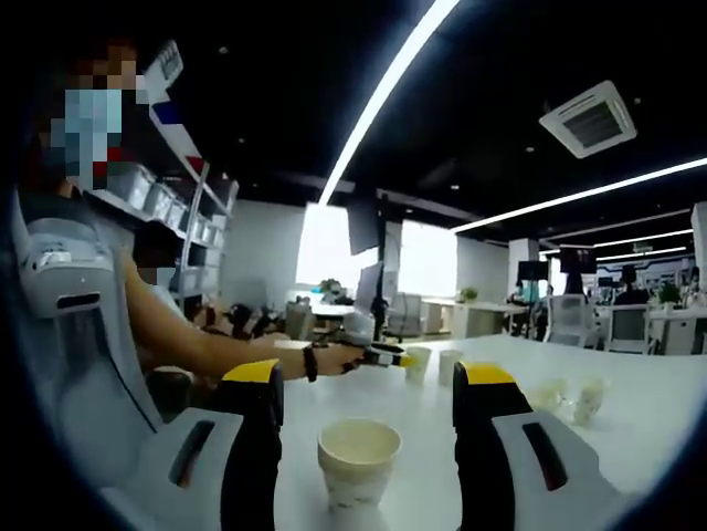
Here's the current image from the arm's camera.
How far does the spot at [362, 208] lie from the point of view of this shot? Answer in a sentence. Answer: Measured from the camera, the spot at [362, 208] is 1.13 m away.
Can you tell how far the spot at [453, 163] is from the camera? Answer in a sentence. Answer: Looking through the camera, the spot at [453, 163] is about 3.07 m away.
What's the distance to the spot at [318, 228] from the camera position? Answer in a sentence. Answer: The camera is separated from the spot at [318, 228] by 5.29 m.
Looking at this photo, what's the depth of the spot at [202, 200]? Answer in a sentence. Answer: Judging by eye, the spot at [202, 200] is 2.34 m from the camera.
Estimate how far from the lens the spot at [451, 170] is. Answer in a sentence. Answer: The spot at [451, 170] appears at a camera distance of 3.33 m.
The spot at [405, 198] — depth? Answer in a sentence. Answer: In this image, the depth of the spot at [405, 198] is roughly 4.61 m.
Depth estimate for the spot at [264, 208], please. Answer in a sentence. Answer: The picture puts the spot at [264, 208] at a depth of 4.99 m.
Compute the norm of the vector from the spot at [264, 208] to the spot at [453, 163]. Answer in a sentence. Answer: In the real scene, the spot at [264, 208] and the spot at [453, 163] are separated by 4.10 m, point to point.
